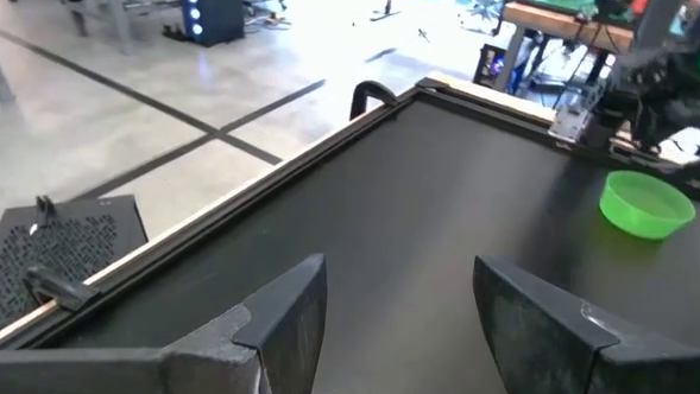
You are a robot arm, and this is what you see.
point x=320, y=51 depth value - 4.07 m.
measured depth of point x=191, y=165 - 2.29 m.
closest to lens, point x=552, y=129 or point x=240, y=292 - Point x=240, y=292.
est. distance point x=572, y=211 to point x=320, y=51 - 3.86 m.
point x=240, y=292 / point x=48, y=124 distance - 2.84 m.
